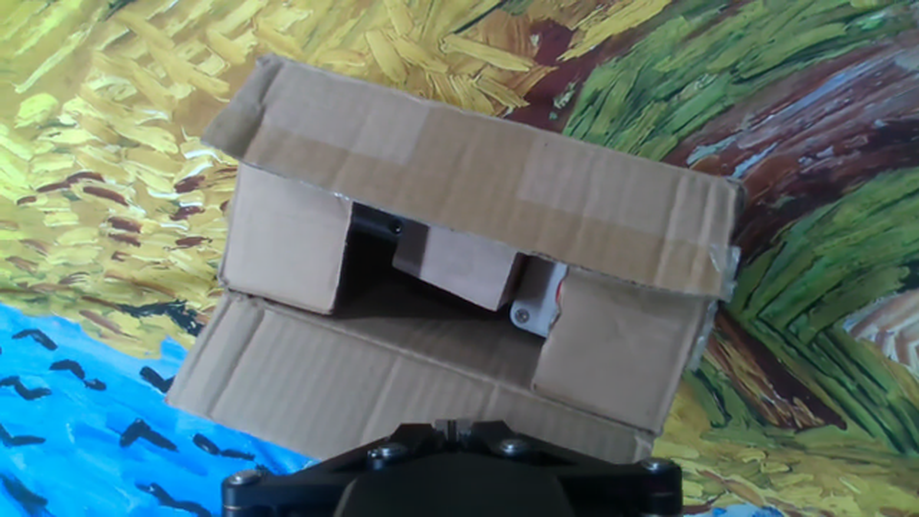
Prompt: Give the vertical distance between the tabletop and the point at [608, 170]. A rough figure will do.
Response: 146 mm

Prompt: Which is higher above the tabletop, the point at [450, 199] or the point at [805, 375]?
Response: the point at [450, 199]

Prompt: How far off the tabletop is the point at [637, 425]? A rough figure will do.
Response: 144 mm

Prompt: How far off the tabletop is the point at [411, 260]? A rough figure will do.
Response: 97 mm

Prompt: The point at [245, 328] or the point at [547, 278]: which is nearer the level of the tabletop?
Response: the point at [547, 278]

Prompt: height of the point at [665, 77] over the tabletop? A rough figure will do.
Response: 0 mm

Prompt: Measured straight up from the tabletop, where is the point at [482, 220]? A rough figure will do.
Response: 167 mm

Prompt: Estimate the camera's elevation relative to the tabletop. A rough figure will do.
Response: 407 mm

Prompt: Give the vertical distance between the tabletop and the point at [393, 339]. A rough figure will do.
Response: 134 mm

